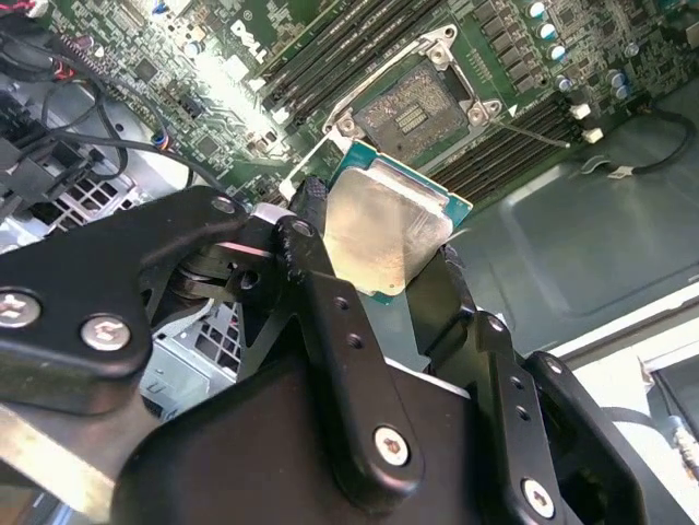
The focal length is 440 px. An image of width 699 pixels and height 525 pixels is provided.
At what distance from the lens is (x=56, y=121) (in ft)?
0.950

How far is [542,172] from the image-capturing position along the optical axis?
1.005 feet

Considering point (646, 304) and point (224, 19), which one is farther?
point (224, 19)

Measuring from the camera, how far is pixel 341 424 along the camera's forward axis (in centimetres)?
6.3

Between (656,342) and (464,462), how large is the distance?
0.549 ft

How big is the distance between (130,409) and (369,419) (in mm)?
35

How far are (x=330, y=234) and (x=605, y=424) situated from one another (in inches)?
3.62

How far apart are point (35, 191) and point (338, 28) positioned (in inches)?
7.73

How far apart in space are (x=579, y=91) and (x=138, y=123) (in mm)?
292

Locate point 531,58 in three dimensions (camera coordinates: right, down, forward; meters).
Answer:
(0.113, -0.124, 0.263)

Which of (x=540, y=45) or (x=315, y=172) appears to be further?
(x=315, y=172)

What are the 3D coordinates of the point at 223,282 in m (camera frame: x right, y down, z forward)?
(-0.030, 0.005, 0.104)

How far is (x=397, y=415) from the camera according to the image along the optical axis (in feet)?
0.222

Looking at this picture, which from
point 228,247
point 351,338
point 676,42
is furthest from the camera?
point 676,42

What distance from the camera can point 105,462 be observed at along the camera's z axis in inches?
2.16

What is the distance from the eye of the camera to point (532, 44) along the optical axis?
259mm

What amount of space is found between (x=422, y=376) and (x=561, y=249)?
0.654 ft

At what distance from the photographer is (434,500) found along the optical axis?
0.065 metres

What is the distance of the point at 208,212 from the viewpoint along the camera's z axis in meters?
0.098

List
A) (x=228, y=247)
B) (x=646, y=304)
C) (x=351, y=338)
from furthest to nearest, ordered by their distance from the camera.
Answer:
(x=646, y=304)
(x=228, y=247)
(x=351, y=338)

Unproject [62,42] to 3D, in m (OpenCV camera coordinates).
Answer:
(-0.173, -0.133, 0.261)

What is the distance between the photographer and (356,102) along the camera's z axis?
28.0cm

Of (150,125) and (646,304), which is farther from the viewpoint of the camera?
(150,125)
